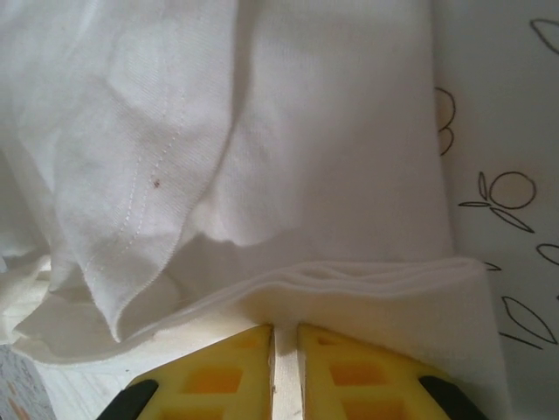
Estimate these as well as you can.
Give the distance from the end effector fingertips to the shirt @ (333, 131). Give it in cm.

5.7 cm

